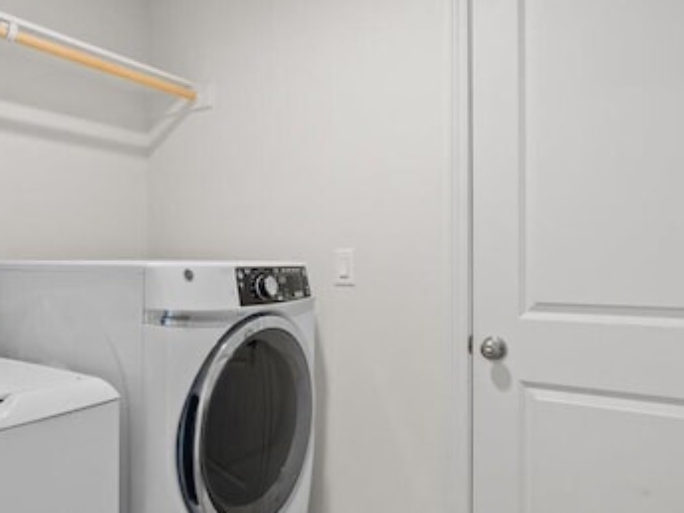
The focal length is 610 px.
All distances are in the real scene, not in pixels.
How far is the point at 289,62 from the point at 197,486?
55.5 inches

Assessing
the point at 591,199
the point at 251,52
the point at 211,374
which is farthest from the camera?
the point at 251,52

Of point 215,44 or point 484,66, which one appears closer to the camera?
point 484,66

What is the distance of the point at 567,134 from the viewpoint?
167 cm

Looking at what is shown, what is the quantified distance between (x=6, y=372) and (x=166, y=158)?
1.31 meters

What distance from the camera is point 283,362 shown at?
5.61 feet

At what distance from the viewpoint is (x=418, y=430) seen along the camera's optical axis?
73.0 inches

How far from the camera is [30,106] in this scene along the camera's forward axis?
1967mm

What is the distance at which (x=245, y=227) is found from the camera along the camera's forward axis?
2.18 metres

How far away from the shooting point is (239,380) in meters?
1.54

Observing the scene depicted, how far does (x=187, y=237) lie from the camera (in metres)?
2.33

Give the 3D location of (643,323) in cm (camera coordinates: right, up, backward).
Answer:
(72, -16, -159)

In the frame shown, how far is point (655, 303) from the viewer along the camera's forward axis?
1579 mm

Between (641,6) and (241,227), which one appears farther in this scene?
(241,227)

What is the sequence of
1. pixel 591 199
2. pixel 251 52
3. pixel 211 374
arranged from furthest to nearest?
pixel 251 52, pixel 591 199, pixel 211 374

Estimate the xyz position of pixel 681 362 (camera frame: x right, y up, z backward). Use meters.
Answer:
(0.79, -0.25, -1.56)

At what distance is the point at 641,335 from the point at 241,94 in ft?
4.84

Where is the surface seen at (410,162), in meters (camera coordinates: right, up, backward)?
(0.19, 0.28, -1.87)

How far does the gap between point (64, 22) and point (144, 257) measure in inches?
36.7

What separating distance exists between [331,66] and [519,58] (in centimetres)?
59

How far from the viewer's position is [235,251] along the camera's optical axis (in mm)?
2197

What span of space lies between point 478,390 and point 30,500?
1.20m
